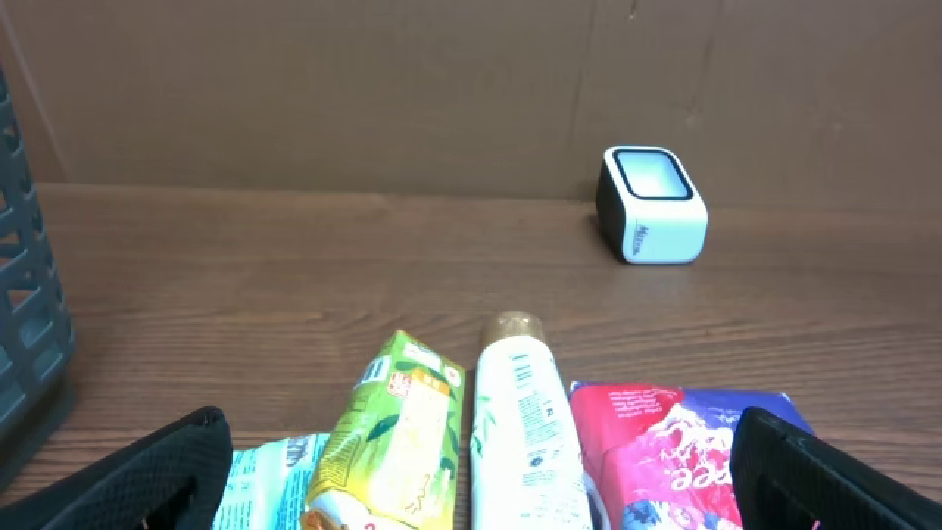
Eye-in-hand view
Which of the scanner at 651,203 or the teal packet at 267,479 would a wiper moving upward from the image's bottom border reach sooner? the teal packet
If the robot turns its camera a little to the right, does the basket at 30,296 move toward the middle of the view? no
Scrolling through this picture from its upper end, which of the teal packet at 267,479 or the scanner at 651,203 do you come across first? the scanner
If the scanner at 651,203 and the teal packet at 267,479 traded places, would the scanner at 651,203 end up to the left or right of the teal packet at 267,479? left
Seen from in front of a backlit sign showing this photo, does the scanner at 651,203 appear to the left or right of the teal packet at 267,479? right
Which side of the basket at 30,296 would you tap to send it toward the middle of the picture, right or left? left
